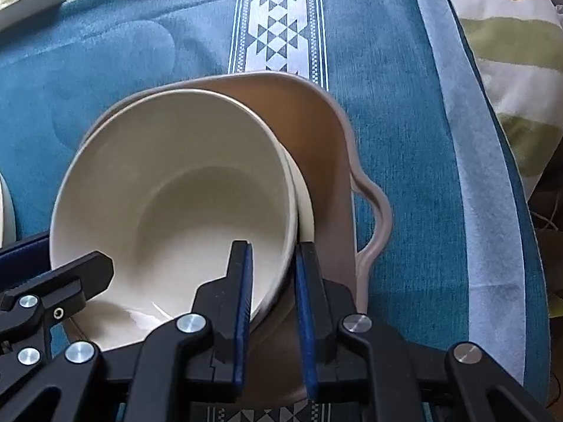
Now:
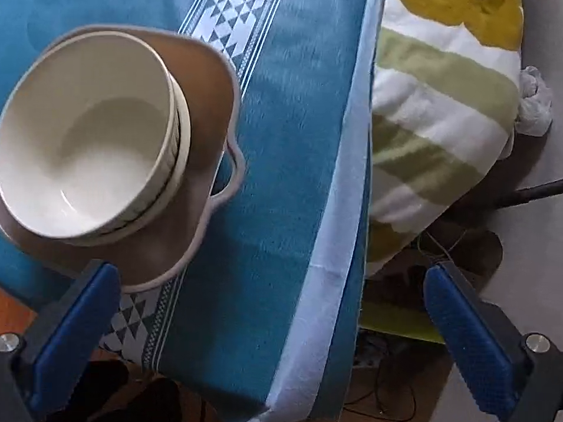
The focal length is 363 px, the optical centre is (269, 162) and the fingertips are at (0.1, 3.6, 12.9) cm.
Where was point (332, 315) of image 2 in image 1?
[518, 331]
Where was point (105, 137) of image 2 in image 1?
[186, 223]
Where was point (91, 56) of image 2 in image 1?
[145, 127]
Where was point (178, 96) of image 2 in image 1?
[273, 138]
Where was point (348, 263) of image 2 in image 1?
[521, 267]
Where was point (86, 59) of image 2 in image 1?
[140, 133]
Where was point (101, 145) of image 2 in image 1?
[184, 235]
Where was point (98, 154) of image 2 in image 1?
[183, 246]
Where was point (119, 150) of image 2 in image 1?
[208, 233]
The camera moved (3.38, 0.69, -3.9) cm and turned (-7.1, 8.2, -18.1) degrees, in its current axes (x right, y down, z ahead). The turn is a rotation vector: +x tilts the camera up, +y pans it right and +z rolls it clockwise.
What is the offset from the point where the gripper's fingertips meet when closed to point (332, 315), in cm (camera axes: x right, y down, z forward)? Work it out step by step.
Match in image 1: (518, 331)
Lens distortion: too large to triangulate
Depth ≈ 18.7 cm
Right of the camera ≈ 3.5 cm
Down from the camera ≈ 8.5 cm
Offset = (right, down, depth) − fingertips = (3.5, 8.5, 18.7) − (0.1, 3.6, 12.9) = (3.4, 4.9, 5.8) cm
If I closed now, would that point be between the fingertips? no
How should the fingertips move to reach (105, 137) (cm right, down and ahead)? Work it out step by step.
Match in image 1: (186, 223)
Lens distortion: too large to triangulate
Depth ≈ 21.0 cm
Right of the camera ≈ -10.3 cm
Down from the camera ≈ -1.6 cm
Offset = (right, down, depth) − fingertips = (-10.3, -1.6, 21.0) − (0.1, 3.6, 12.9) = (-10.4, -5.2, 8.1) cm
If I closed now, would that point be between the fingertips? no
